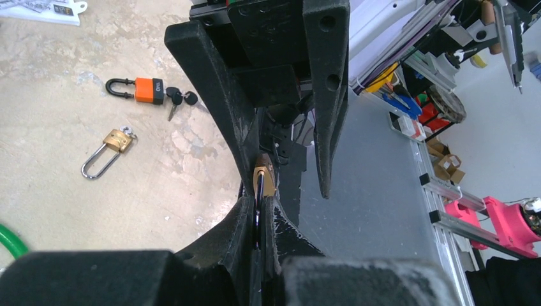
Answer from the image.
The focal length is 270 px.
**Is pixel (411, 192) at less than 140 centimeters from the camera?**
yes

